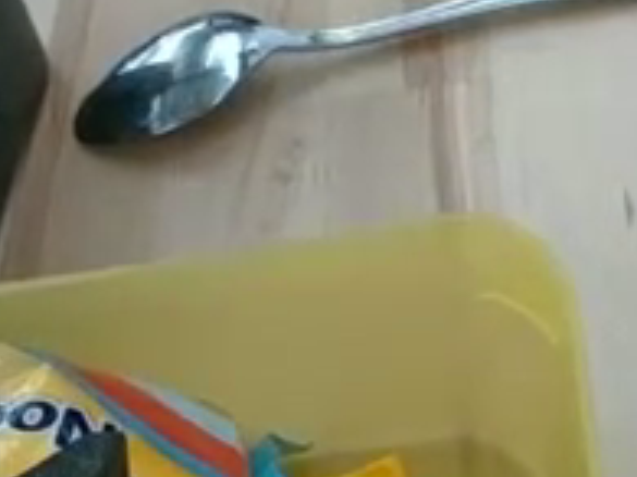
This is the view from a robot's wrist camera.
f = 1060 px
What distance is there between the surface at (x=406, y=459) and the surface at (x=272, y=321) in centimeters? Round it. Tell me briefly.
roughly 5 cm
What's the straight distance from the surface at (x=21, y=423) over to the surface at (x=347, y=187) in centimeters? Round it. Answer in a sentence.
They're about 14 cm apart.
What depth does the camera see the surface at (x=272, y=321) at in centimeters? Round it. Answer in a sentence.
Its depth is about 19 cm.
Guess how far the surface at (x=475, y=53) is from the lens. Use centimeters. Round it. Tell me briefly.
Maybe 28 cm.
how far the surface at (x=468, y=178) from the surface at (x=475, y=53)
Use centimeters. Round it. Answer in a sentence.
They're about 4 cm apart.
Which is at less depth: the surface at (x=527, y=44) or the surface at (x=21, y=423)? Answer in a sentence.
It's the surface at (x=21, y=423).
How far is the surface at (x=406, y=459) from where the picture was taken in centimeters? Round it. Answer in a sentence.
I'd estimate 22 cm.
